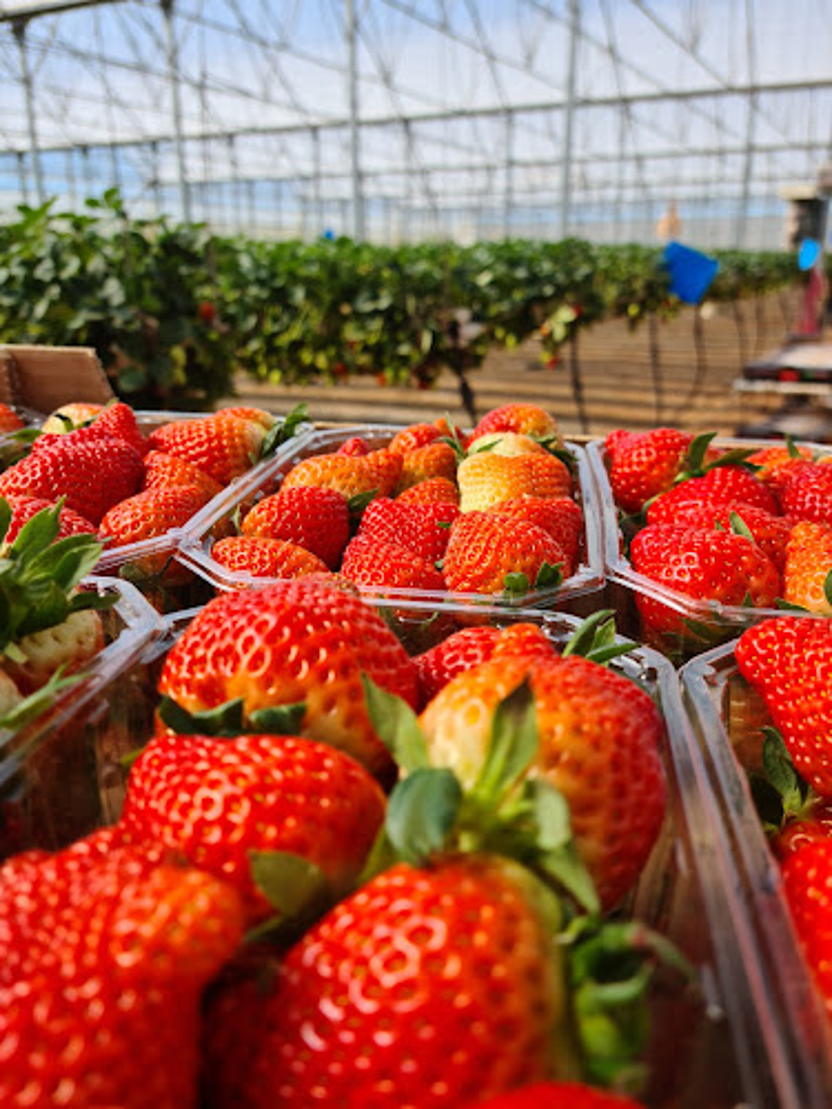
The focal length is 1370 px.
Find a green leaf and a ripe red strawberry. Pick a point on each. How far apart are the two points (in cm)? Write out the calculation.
Green leaf: pixel (509, 744), depth ≈ 20.8 cm
Ripe red strawberry: pixel (254, 806), depth ≈ 21.3 cm
Gap across the image ≈ 4.1 cm
Depth gap = 21.3 - 20.8 = 0.5 cm
Straight-line distance = sqrt(gap across the image^2 + depth gap^2) = sqrt(4.1^2 + 0.5^2) = 4.1 cm
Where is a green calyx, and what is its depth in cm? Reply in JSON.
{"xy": [482, 806], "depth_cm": 20.6}
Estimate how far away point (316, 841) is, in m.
0.21
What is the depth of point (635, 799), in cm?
22.3
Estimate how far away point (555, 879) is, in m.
0.20
